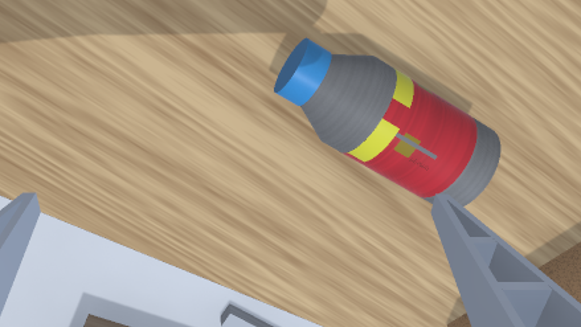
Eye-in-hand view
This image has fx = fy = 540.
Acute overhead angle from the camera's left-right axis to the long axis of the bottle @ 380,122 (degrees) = 32
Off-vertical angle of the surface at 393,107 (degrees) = 70
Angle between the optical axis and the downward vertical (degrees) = 21
